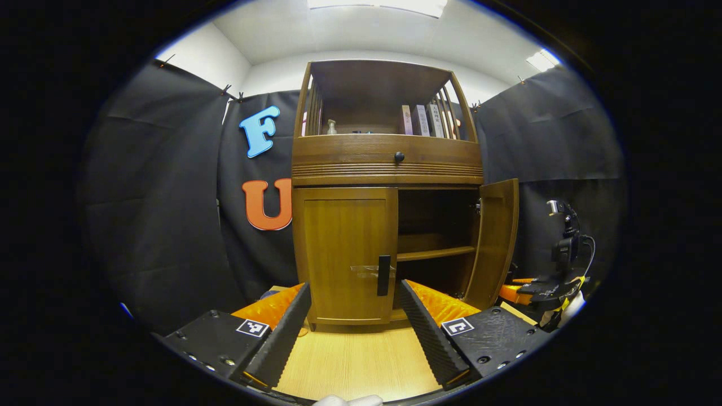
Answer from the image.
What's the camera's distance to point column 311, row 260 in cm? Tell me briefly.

Looks like 45.9 cm.

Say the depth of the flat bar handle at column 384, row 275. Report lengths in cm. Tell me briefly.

Depth: 45.2 cm.

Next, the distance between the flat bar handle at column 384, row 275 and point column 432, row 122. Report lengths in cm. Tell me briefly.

Close to 69.3 cm.

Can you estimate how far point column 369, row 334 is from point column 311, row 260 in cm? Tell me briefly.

Straight line: 40.6 cm.

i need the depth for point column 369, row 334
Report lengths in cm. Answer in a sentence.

It's 50.1 cm away.

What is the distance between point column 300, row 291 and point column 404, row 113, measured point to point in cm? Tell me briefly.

About 78.0 cm, straight-line.

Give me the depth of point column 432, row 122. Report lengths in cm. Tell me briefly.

Maybe 65.2 cm.

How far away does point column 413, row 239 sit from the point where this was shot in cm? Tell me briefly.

Estimated at 63.8 cm.

